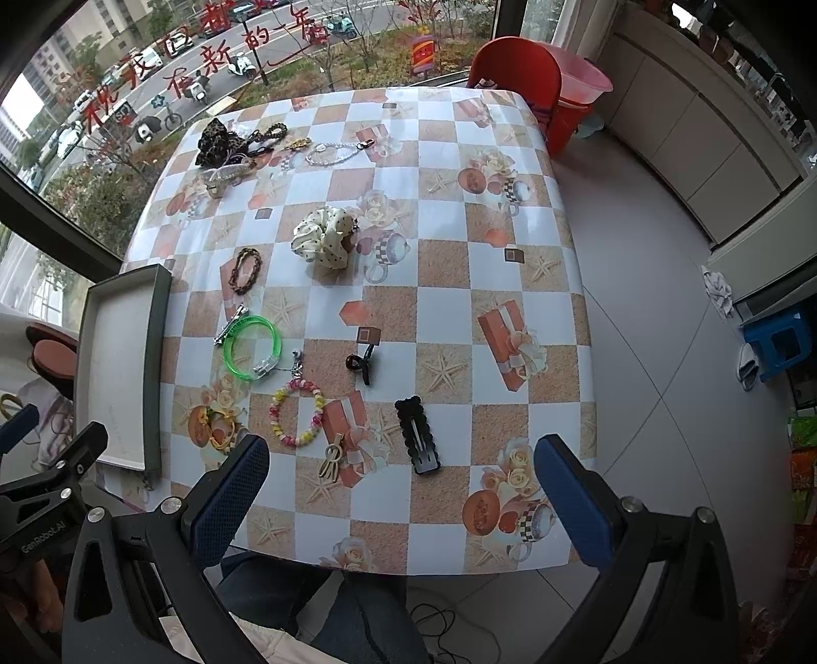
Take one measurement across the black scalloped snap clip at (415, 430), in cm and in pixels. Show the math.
True span ≈ 8.1 cm
Endpoints: (405, 399), (429, 472)
Span in the image = √((429 − 405)² + (472 − 399)²) = 77 px
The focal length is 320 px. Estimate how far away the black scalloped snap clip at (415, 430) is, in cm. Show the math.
Depth = focal length × true span ÷ span in the image = 320 × 8.1 ÷ 77 = 33.7 cm
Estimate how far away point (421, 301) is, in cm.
35.9
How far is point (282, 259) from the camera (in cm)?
37.9
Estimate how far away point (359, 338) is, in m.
0.352
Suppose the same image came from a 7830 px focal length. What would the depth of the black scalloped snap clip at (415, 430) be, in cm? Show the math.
Depth = focal length × true span ÷ span in the image = 7830 × 8.1 ÷ 77 = 823.7 cm
